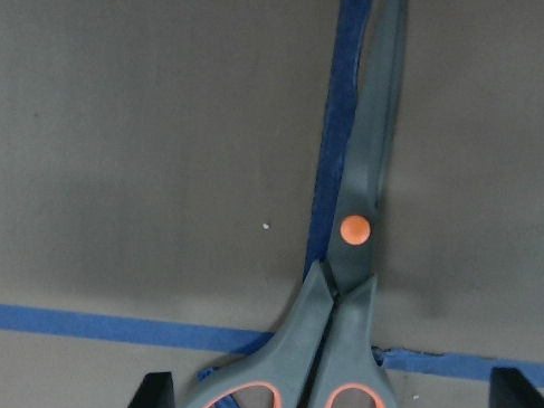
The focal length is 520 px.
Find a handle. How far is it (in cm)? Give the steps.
Position in the image: (347, 367)
Endpoints: (318, 366), (392, 390)
Apparent span = √((392 − 318)² + (390 − 366)²) = 78 px
Real span ≈ 3.0 cm
Distance = focal length × real span / apparent span = 520 × 3.0 / 78 = 20.0 cm
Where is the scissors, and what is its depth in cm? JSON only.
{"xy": [318, 358], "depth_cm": 19.2}
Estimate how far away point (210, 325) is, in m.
0.193
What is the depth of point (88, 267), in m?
0.188
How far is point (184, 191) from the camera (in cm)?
18.2
